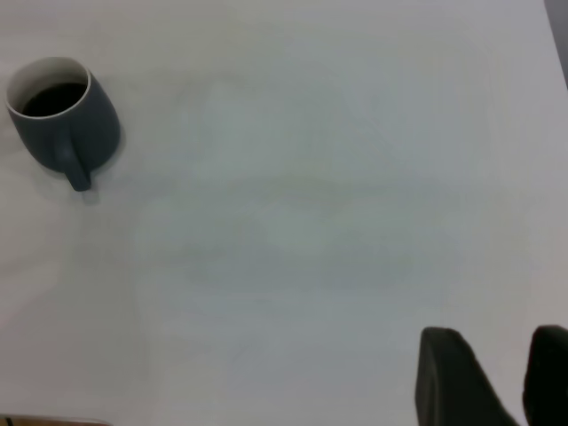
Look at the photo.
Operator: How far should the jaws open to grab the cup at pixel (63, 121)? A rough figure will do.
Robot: The physical width of the cup at pixel (63, 121) comes out to 92 millimeters.
